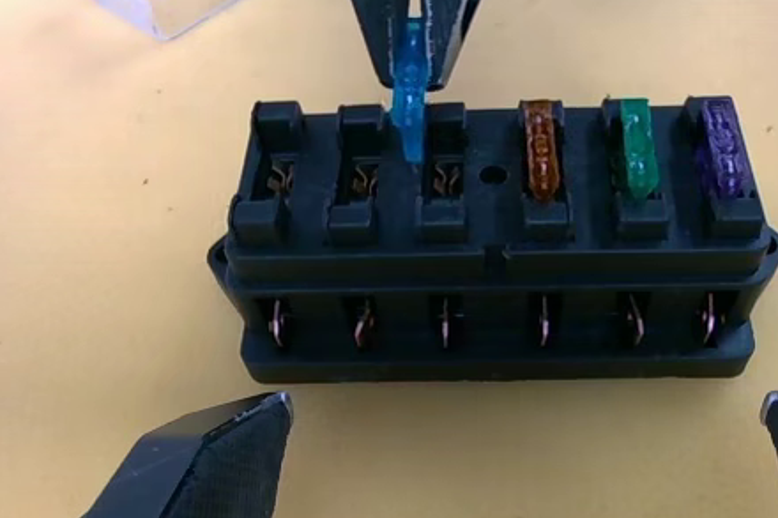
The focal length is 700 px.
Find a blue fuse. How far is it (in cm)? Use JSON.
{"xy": [411, 69], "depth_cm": 10.5}
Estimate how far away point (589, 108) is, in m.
0.13
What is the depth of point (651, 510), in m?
0.12
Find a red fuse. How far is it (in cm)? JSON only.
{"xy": [543, 172], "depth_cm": 11.3}
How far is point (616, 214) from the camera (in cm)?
11.2
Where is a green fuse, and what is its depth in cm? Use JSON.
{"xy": [637, 149], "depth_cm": 11.5}
